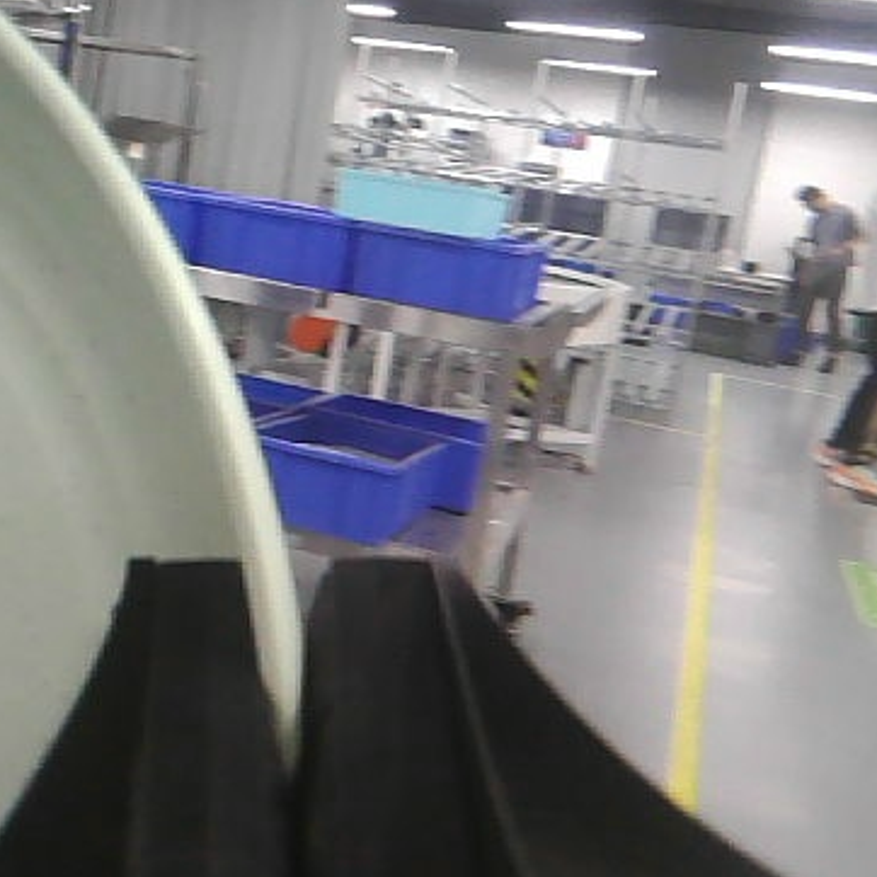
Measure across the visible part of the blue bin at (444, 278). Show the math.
Real size ≈ 13.5 cm
Edges: (441, 308), (450, 236)
Size in the image = √((450 - 441)² + (308 - 236)²) = 73 px
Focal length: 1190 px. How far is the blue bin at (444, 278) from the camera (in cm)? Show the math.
Depth = focal length · real size / size in the image = 1190 · 13.5 / 73 = 220.1 cm
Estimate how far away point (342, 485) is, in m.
2.175
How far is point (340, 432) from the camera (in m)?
2.617
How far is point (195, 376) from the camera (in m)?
0.129
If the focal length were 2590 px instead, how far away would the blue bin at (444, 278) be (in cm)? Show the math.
Depth = focal length · real size / size in the image = 2590 · 13.5 / 73 = 479.0 cm
